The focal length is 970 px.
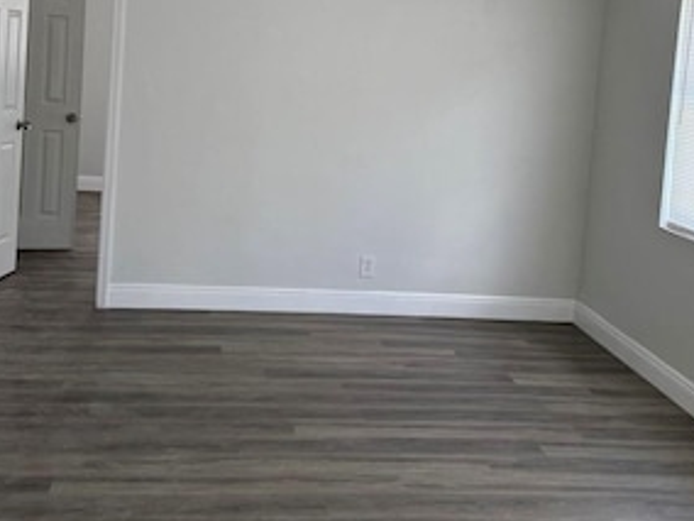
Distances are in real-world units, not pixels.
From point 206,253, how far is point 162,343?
74 cm

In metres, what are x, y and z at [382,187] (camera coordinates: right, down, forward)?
(0.21, -0.44, 5.67)

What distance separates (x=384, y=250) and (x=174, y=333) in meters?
1.32

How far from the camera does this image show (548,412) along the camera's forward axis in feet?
14.7

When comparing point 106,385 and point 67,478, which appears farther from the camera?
point 106,385

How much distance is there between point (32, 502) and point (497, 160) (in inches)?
132

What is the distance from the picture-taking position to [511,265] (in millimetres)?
5903

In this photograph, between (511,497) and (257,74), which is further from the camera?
(257,74)

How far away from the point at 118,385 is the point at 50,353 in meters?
0.57

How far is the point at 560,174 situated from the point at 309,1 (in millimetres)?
1838

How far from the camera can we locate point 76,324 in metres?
5.32

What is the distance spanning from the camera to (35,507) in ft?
10.9

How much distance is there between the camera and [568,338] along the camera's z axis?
5.65 metres

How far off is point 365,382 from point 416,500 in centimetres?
122

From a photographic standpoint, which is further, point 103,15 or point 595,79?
point 103,15

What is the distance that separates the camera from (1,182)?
5947 mm

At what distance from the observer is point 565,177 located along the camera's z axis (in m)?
5.80

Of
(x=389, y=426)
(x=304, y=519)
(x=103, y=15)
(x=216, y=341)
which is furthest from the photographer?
(x=103, y=15)

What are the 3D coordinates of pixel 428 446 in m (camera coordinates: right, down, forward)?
(0.34, 0.74, 4.01)

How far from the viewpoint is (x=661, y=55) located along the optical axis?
4923 millimetres

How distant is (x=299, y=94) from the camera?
18.0 ft

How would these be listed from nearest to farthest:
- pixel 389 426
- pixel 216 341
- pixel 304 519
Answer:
pixel 304 519, pixel 389 426, pixel 216 341

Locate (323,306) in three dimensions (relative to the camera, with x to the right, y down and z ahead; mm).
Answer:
(-128, 262, 5792)
